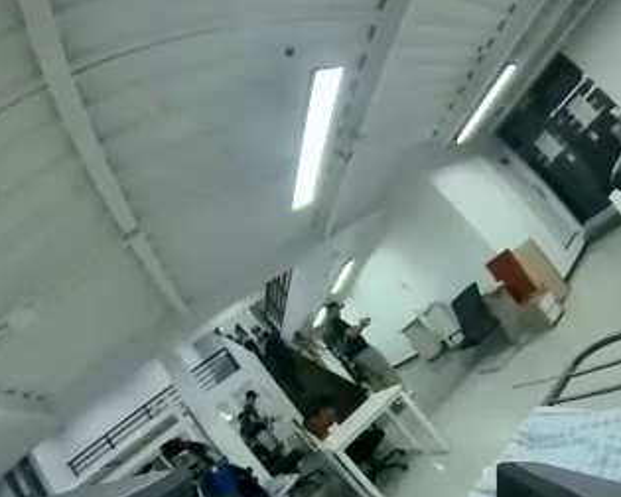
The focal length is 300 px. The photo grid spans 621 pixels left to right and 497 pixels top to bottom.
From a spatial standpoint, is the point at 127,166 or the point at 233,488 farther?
the point at 127,166

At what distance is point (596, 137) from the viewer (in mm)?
3506

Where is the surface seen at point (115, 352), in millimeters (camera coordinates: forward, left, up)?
(2959, 2234, -1046)

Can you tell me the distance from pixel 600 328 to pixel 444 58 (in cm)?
299.0

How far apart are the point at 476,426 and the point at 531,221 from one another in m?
3.23

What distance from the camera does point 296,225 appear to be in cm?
384.0

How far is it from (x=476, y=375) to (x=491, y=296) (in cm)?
103.0

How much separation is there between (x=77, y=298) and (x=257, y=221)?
1814mm

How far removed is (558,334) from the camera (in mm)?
2330

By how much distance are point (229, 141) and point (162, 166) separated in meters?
0.50

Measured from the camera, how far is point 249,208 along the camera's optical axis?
2956mm

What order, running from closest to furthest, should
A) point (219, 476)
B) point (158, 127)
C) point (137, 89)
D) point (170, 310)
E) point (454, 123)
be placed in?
1. point (219, 476)
2. point (137, 89)
3. point (158, 127)
4. point (170, 310)
5. point (454, 123)

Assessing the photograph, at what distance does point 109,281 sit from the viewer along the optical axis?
7.508 feet

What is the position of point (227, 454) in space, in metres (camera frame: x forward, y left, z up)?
(2.544, 0.917, -2.048)

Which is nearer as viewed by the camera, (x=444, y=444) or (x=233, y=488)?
(x=233, y=488)

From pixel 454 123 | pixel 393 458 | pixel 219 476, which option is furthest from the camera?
pixel 454 123

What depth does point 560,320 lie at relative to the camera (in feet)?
8.40

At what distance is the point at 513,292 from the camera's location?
318.8cm

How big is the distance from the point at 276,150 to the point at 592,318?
3.25m

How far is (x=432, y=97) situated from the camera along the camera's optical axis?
3.29m

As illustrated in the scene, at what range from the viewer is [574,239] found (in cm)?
387.9

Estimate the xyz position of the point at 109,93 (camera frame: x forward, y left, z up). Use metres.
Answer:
(1.372, 1.006, 0.820)

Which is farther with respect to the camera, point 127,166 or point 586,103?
point 586,103
